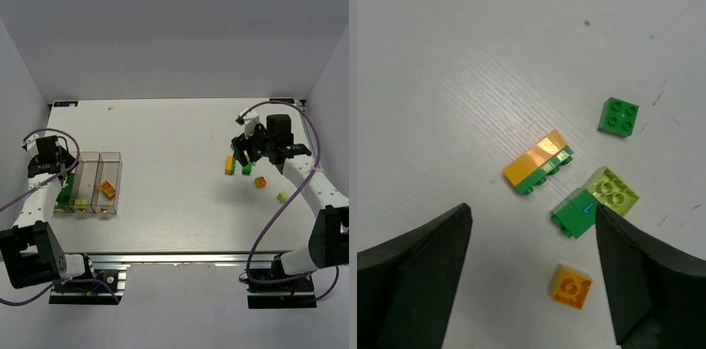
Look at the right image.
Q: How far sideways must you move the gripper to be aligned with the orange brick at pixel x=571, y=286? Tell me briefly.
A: 3.3 centimeters right to line up with the orange brick at pixel x=571, y=286.
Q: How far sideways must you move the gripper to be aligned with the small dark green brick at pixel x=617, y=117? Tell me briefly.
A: 7.9 centimeters right to line up with the small dark green brick at pixel x=617, y=117.
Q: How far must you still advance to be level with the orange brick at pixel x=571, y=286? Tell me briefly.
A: 1.4 centimeters more.
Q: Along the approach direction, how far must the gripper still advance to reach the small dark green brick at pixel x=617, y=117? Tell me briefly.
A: About 14.8 centimeters, forward only.
